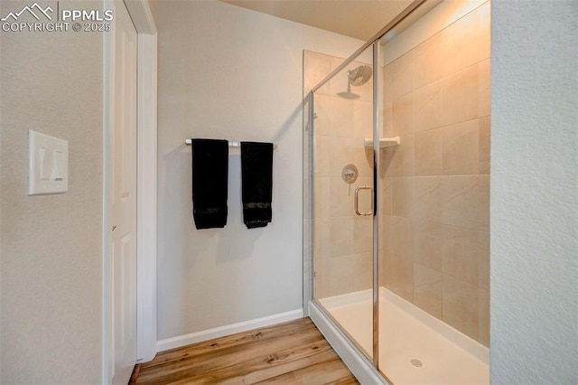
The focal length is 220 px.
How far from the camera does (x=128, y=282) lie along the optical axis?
4.05 feet

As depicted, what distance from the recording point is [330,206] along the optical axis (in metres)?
1.88

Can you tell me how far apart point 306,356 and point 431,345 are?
858mm

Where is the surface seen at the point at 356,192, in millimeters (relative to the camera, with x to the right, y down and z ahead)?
(508, 3, 1674)

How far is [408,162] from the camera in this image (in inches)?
71.9

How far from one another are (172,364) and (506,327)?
1707 mm

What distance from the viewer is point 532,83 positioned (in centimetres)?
36

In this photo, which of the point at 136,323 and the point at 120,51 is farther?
the point at 136,323

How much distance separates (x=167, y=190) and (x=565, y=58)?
5.57 ft

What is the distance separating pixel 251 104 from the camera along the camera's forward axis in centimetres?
167

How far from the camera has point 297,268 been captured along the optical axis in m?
1.86

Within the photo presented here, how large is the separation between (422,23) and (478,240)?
1619 millimetres

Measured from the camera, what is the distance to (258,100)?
170 cm

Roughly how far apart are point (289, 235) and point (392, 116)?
1360mm

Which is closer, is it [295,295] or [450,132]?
[450,132]

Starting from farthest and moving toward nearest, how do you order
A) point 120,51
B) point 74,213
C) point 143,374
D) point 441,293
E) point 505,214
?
point 441,293 → point 143,374 → point 120,51 → point 74,213 → point 505,214

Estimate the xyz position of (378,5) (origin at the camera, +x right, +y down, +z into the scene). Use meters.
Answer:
(0.66, -1.37, 1.62)

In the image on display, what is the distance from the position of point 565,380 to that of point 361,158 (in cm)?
151

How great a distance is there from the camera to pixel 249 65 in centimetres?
167

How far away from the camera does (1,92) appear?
1.22 ft

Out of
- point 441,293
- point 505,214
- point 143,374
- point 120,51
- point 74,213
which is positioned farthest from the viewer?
point 441,293

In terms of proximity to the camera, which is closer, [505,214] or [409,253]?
[505,214]

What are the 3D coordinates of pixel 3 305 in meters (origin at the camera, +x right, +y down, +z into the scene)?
(-0.47, 0.18, 0.36)
